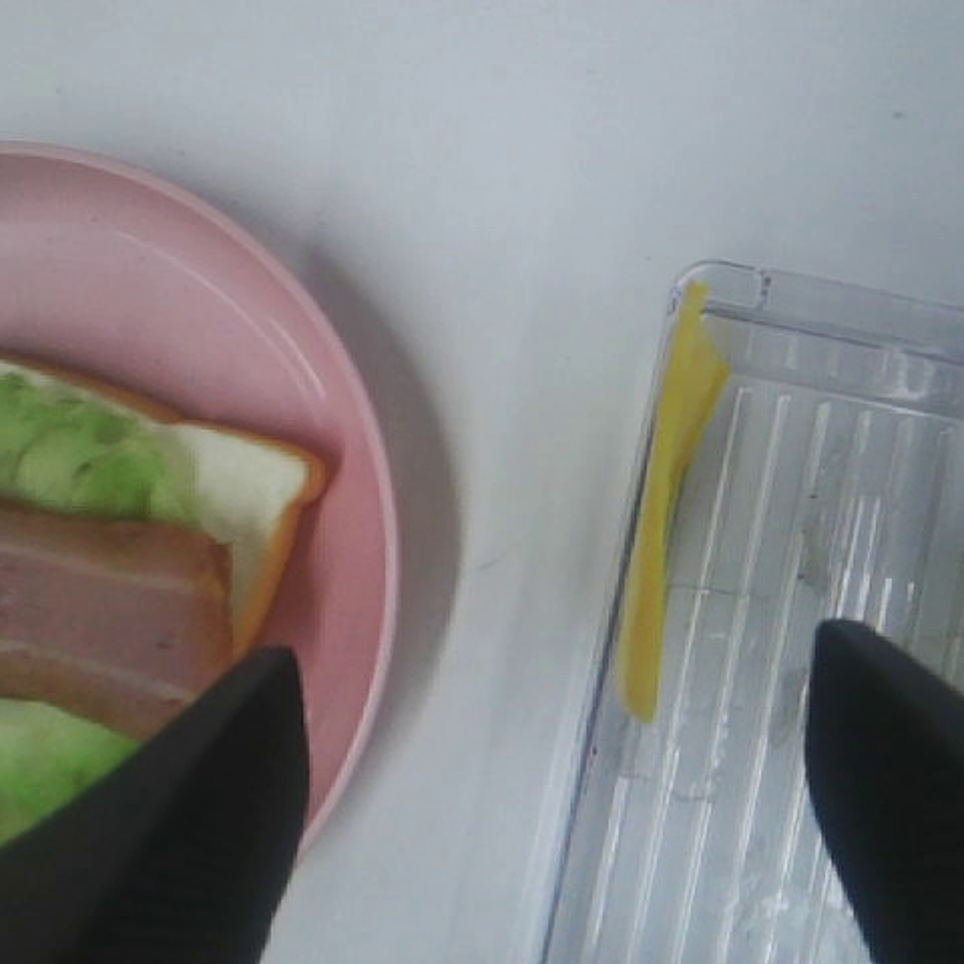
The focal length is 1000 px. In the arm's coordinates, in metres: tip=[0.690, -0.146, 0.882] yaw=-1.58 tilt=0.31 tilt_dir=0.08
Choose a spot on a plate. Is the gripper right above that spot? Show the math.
Plate: pixel (71, 260)
Where the gripper would land: (539, 531)
Offset right in the image ≈ -0.124 m
Offset up in the image ≈ 0.071 m
Image right, in the arm's axes = (cos(yaw), sin(yaw)) = (cos(-1.58), sin(-1.58)) = (-0.009, -1.000)
Image up, in the arm's axes = (-sin(yaw), cos(yaw)) = (1.000, -0.009)
Move = offset right × image right + offset up × image up = -0.124 × (-0.009, -1.000) + 0.071 × (1.000, -0.009) = (0.072, 0.123) m
Goal = tip + move = (0.690, -0.146) + (0.072, 0.123) = (0.762, -0.023) m
Distance to move = √(0.072² + 0.123²) = 0.143 m
Lined up (within 0.02 m)? 0.143 ≥ 0.02, so no
